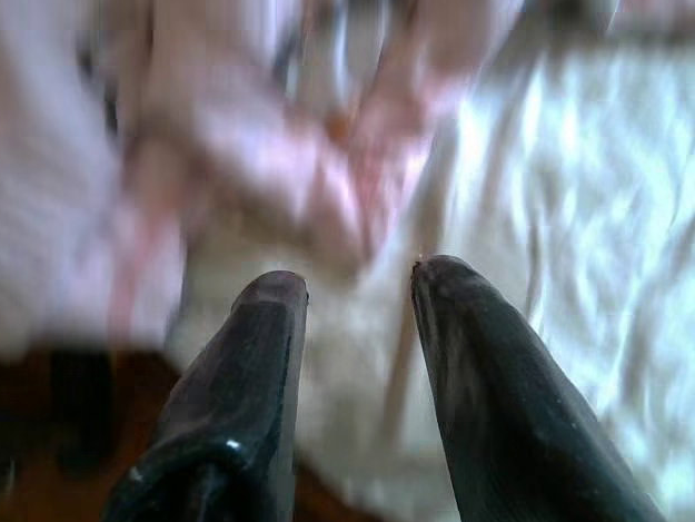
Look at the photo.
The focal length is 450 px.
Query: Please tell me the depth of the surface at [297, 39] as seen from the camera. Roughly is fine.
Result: 18 cm
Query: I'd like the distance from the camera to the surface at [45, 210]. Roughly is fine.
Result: 18 cm
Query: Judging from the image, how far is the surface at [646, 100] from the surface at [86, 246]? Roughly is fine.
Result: 32 cm
